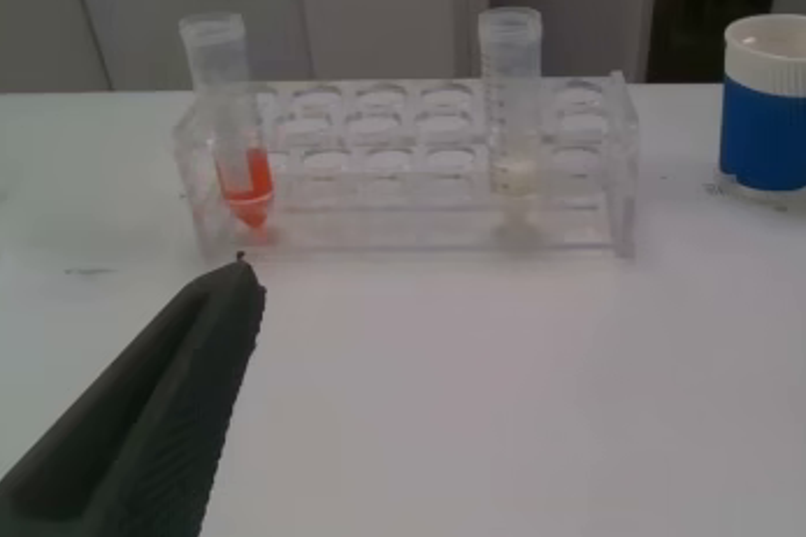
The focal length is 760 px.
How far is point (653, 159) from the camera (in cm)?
50.4
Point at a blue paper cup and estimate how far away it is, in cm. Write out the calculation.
Position in the image: (781, 156)
Opposite edges: (790, 192), (798, 14)
Size in pixels = √((798 - 790)² + (192 - 14)²) = 178 px
True size ≈ 10.6 cm
Distance from the camera = focal length × true size / size in pixels = 760 × 10.6 / 178 = 45.3 cm
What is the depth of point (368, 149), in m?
0.393
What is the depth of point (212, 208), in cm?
41.7
